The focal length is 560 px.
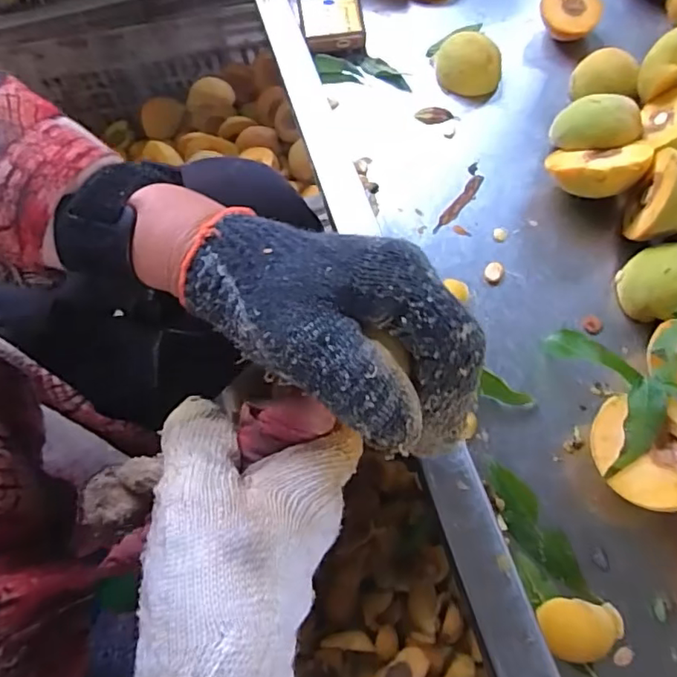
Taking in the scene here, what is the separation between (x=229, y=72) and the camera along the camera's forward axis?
78.0cm

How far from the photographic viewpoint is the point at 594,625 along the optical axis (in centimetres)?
28.8

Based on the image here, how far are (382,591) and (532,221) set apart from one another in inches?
13.08

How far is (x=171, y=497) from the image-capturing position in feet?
0.660

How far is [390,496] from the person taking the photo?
53.0 cm

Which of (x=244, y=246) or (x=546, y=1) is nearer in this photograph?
(x=244, y=246)

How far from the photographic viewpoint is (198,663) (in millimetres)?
176

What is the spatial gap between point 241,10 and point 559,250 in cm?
57.1

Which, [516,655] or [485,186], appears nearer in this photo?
[516,655]

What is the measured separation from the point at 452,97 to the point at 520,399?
27.5 centimetres

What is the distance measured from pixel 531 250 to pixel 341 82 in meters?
0.231

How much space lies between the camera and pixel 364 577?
0.495m

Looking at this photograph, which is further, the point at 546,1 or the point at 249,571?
the point at 546,1

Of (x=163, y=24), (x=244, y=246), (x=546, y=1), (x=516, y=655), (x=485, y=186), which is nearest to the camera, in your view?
(x=244, y=246)

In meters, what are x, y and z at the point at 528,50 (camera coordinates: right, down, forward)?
(0.172, -0.261, 0.490)

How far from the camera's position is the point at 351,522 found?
48.1 centimetres

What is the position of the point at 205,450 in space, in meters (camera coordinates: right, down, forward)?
(-0.050, 0.042, 0.214)

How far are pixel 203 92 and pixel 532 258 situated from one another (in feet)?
1.726

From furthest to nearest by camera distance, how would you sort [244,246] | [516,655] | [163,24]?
[163,24] → [516,655] → [244,246]

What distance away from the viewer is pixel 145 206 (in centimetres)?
23.1

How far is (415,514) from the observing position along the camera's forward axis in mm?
528

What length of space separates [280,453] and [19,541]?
12.8 centimetres

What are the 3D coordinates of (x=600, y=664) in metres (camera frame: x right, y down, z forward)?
(0.132, 0.164, 0.283)
